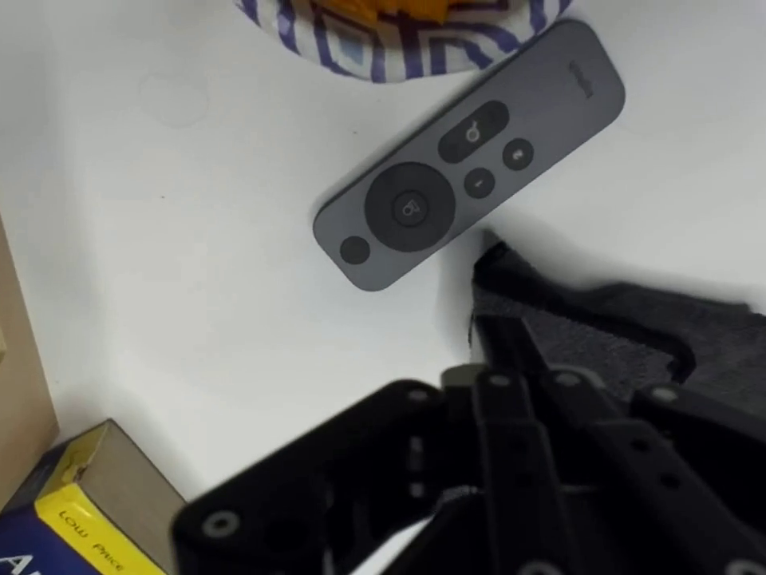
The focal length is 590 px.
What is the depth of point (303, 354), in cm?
28.6
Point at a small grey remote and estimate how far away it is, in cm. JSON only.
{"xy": [550, 98], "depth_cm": 24.1}
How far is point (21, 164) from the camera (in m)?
0.243
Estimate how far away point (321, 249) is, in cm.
26.5
